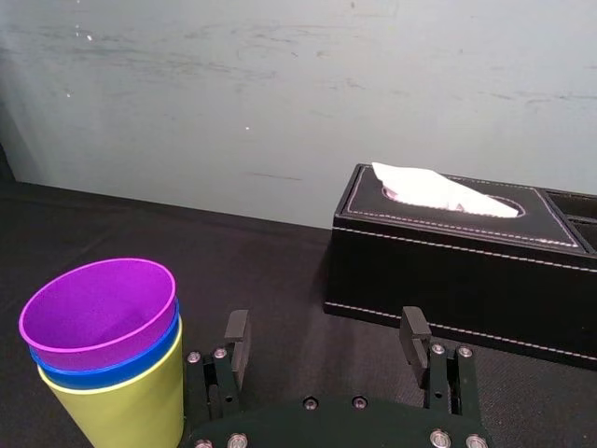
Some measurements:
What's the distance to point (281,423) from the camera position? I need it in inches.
4.6
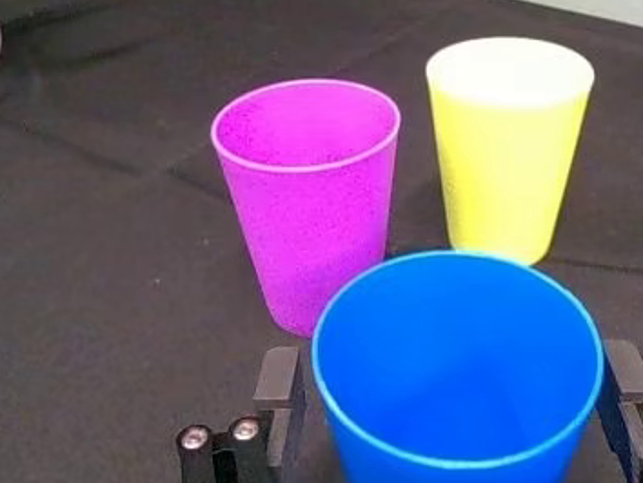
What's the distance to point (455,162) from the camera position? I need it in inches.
10.6
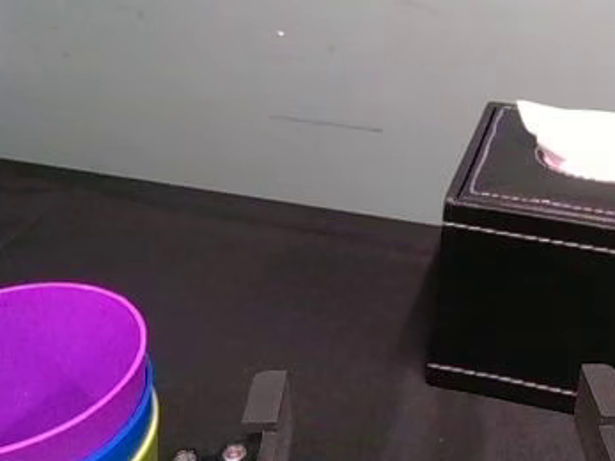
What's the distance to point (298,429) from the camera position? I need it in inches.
11.6
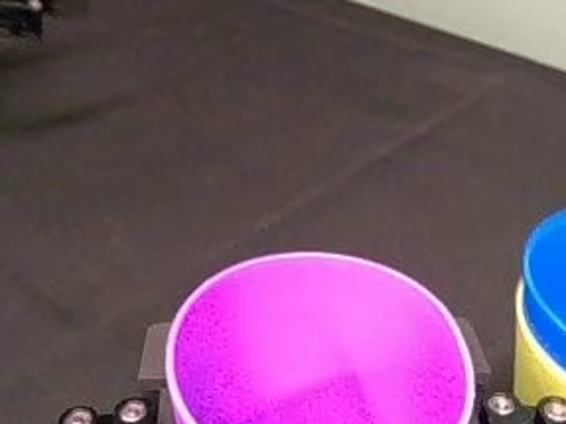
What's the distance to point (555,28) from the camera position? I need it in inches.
30.2
